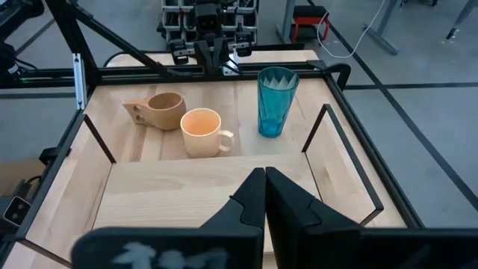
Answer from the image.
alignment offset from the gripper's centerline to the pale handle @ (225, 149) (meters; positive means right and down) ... [-0.05, 0.17]
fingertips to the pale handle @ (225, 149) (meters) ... 0.44
